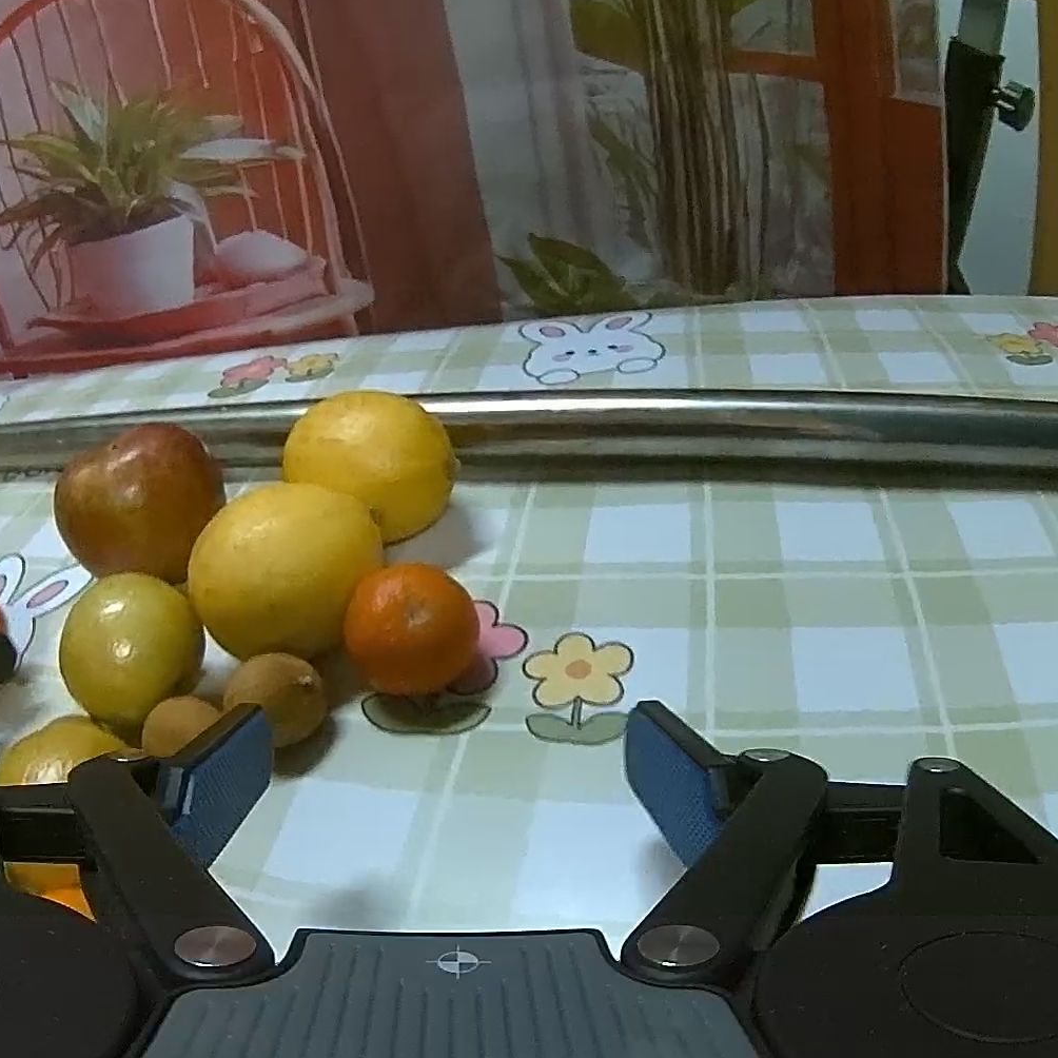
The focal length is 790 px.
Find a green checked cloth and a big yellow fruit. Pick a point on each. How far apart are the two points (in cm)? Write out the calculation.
Green checked cloth: pixel (856, 629), depth ≈ 20.9 cm
Big yellow fruit: pixel (376, 448), depth ≈ 25.5 cm
Gap in the image plane ≈ 15.3 cm
Depth gap = 25.5 − 20.9 = 4.6 cm
Total distance = √(gap in the image plane² + depth gap²) = √(15.3² + 4.6²) = 16.0 cm
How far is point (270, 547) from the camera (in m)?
0.223
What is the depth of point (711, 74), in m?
0.495
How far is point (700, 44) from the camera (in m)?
0.483
